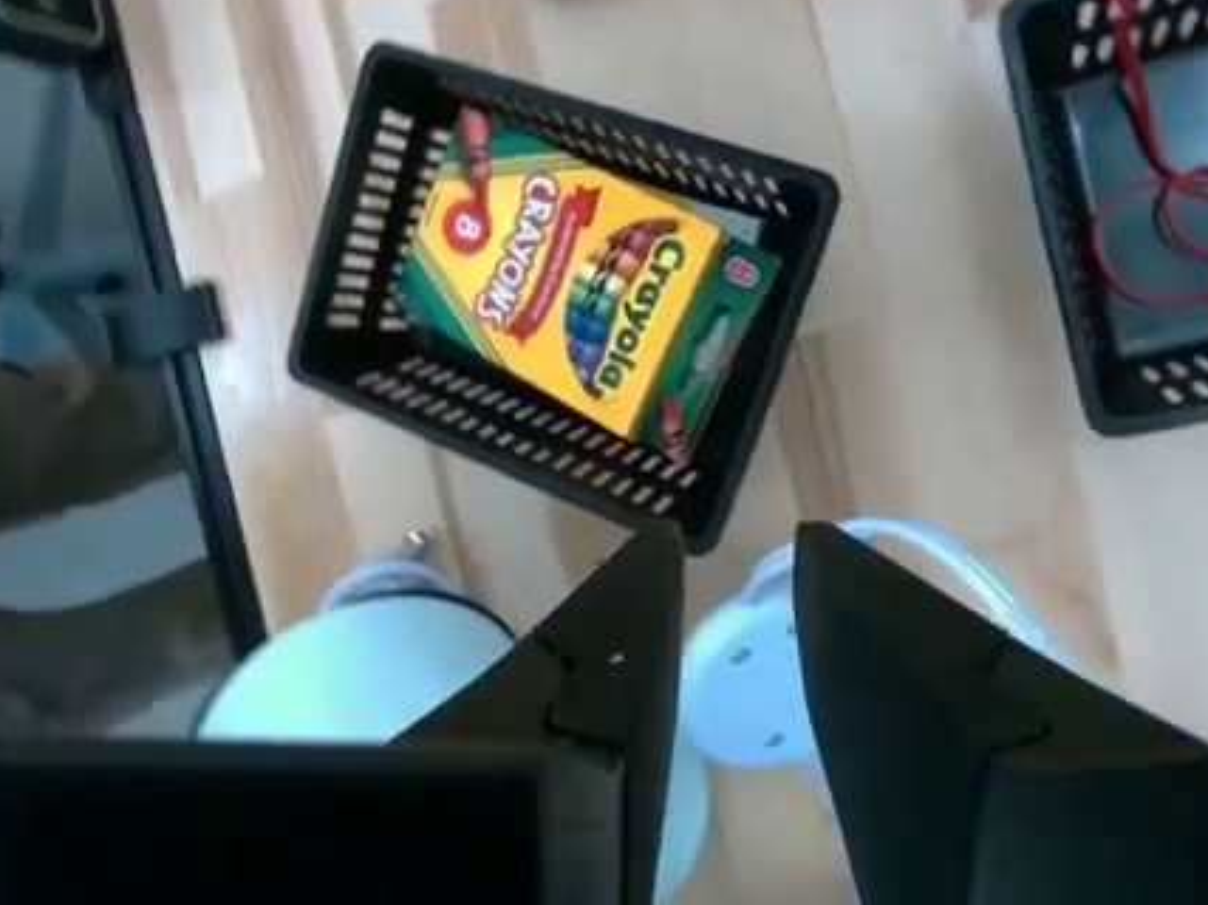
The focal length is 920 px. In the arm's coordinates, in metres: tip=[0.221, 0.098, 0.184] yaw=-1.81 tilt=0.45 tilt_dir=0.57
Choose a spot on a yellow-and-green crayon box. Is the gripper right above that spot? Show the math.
Yellow-and-green crayon box: at (572, 270)
Where the gripper would land: (885, 426)
Error right in the picture ≈ -0.093 m
Error up in the picture ≈ 0.049 m
Picture right, in the arm's axes = (cos(yaw), sin(yaw)) = (cos(-1.81), sin(-1.81)) = (-0.237, -0.972)
Picture up, in the arm's axes = (-sin(yaw), cos(yaw)) = (0.972, -0.237)
Move = error right × picture right + error up × picture up = -0.093 × (-0.237, -0.972) + 0.049 × (0.972, -0.237) = (0.070, 0.079) m
Goal = tip + move = (0.221, 0.098) + (0.070, 0.079) = (0.291, 0.177) m
Length of the move = √(0.070² + 0.079²) = 0.106 m
Lined up (within 0.02 m)? 0.106 ≥ 0.02, so no
